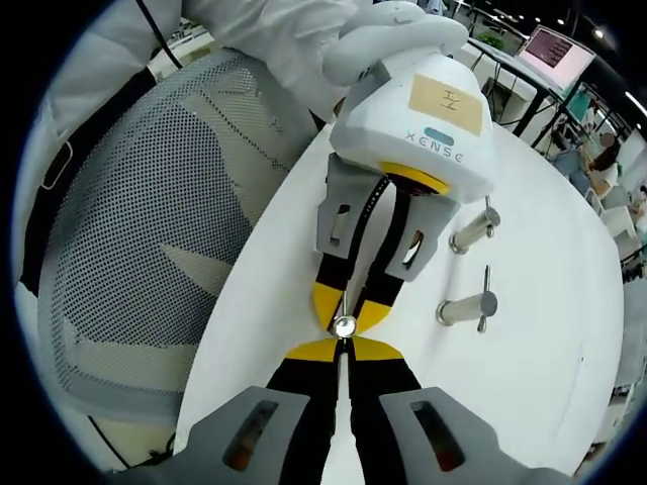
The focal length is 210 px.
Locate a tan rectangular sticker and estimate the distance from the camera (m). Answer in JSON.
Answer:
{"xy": [445, 98], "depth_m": 0.047}

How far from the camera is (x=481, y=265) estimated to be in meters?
0.200

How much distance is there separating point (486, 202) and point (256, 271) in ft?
0.734

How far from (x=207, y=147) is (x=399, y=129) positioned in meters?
0.214

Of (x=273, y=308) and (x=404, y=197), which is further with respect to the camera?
(x=273, y=308)

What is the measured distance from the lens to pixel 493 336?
0.551 feet

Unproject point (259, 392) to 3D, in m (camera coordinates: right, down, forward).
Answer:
(-0.024, 0.047, 0.053)

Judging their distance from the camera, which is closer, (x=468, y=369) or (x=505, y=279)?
(x=468, y=369)

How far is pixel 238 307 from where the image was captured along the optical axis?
173mm

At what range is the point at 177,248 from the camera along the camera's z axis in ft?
0.594

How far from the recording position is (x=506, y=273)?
0.646 ft

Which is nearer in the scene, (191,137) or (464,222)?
(191,137)

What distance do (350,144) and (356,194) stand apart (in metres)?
0.057

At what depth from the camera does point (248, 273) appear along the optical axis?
0.187m

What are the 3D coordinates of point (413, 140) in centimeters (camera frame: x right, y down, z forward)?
(2.2, -2.9, 5.2)

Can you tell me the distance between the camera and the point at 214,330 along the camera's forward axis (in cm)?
16.3

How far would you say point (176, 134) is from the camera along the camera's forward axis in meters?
0.142

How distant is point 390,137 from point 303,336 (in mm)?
162
